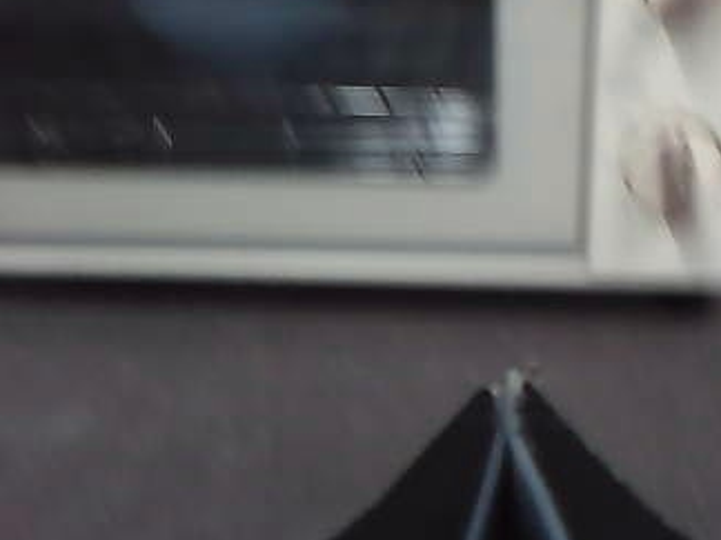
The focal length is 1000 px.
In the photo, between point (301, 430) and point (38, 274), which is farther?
point (38, 274)

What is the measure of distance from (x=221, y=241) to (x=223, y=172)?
32 millimetres

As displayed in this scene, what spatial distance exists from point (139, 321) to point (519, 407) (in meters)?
0.33

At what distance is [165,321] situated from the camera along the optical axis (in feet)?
1.41

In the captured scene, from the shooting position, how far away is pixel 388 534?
92 millimetres

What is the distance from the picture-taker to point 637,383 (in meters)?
0.36

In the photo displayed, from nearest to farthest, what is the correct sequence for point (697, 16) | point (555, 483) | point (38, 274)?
point (555, 483) → point (697, 16) → point (38, 274)

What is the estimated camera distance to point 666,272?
379 mm

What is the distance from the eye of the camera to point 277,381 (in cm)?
38.6

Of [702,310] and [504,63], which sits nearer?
[504,63]

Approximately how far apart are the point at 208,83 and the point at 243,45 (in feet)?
0.07

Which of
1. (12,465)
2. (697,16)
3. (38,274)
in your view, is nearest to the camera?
(697,16)

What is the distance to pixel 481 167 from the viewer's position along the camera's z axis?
37.0 centimetres

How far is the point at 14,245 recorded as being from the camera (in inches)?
16.77

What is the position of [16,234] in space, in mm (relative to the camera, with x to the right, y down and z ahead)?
(-134, -15, 423)

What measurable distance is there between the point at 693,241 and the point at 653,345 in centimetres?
4.5

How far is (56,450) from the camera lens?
36.5 centimetres

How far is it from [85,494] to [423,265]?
0.14 meters

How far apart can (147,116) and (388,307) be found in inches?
4.77

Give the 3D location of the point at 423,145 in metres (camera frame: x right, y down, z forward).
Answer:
(0.023, -0.046, 0.370)

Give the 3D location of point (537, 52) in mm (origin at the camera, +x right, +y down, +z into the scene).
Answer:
(61, -76, 342)

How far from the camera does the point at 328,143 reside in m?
0.38

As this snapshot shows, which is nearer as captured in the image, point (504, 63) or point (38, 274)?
point (504, 63)
